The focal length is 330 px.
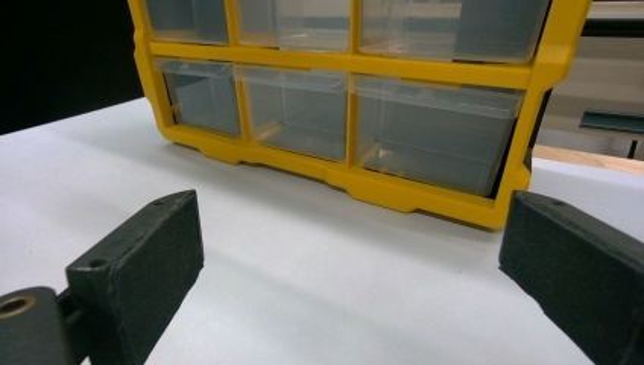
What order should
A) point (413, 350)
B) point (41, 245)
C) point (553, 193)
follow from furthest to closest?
point (553, 193), point (41, 245), point (413, 350)

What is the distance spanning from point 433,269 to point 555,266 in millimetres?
146

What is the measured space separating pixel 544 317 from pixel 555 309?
0.441 ft

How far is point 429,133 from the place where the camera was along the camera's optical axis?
252 millimetres

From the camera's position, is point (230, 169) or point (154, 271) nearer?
point (154, 271)

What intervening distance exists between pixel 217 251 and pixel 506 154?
0.215 metres

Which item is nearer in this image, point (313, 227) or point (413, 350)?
point (413, 350)

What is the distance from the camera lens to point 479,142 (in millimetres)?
235

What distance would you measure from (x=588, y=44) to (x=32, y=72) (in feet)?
6.196

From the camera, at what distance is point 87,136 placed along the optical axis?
45.4 centimetres

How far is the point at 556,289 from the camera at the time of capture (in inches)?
3.01

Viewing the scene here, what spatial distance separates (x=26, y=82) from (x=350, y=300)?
1448 millimetres

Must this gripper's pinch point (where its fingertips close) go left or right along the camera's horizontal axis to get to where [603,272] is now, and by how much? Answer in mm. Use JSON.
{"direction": "right", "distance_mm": 47}

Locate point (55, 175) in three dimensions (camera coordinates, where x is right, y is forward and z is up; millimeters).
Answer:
(-285, 351, 7)

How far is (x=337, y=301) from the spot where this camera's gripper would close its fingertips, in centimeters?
10.6

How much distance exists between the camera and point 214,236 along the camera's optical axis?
10.02 inches

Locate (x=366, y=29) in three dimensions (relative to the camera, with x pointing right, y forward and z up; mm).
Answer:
(33, 238, 110)

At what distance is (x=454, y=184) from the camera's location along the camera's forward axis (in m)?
0.258

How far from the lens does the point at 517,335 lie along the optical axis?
0.174 m

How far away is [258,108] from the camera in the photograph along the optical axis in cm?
32.6

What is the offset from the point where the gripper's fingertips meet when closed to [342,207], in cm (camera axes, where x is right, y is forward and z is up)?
(0.9, 17.1, -1.5)

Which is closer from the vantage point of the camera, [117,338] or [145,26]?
[117,338]

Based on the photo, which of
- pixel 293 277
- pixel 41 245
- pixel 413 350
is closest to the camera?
pixel 413 350

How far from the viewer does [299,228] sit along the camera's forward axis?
25.9 cm

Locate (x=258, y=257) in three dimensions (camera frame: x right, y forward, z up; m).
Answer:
(-0.044, 0.232, -0.053)

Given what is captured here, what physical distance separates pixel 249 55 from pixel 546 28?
22.1 centimetres

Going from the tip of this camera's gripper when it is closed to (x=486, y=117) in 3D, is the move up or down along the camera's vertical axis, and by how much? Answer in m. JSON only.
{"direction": "up", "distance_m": 0.050}
